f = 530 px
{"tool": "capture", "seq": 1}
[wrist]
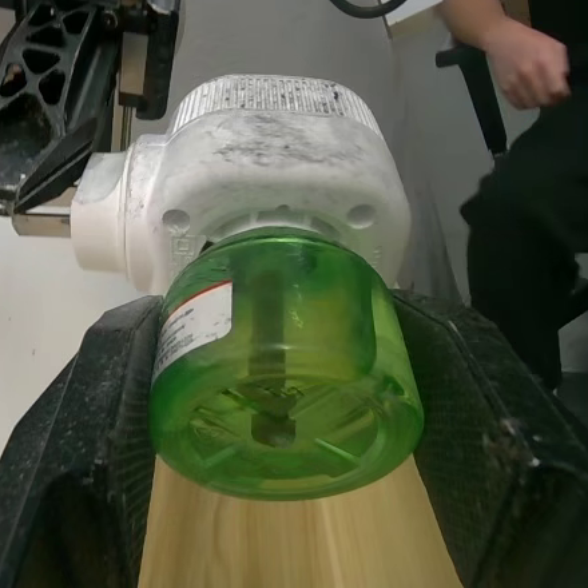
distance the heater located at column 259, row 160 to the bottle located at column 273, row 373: 4.1 cm
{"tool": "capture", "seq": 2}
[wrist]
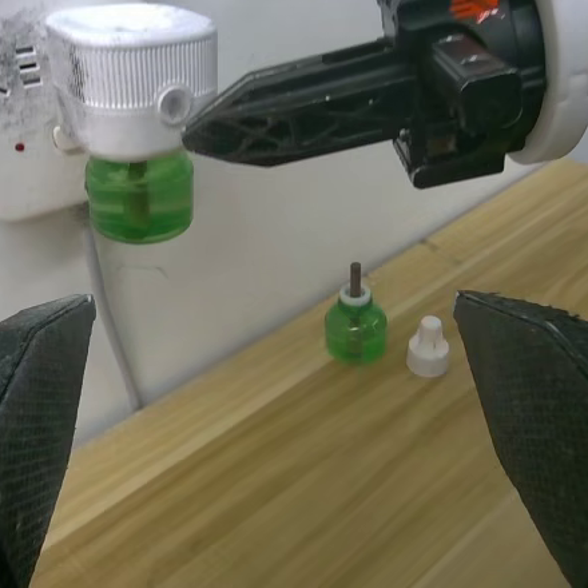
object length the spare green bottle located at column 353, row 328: 7.2 cm
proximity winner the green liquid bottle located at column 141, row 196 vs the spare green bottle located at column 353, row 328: The green liquid bottle
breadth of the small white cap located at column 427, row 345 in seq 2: 2.6 cm
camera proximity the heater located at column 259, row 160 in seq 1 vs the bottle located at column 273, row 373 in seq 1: The bottle
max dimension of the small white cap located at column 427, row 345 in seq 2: 4.2 cm
